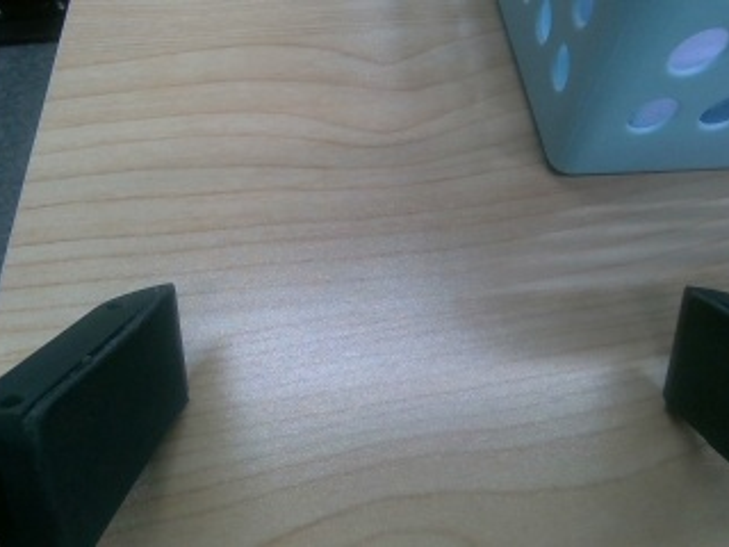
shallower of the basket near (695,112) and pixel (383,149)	the basket near (695,112)
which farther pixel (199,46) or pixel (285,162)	pixel (199,46)
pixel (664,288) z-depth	11.1 centimetres
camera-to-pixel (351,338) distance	10.8 centimetres
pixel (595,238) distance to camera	11.7 centimetres
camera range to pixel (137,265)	11.8 centimetres
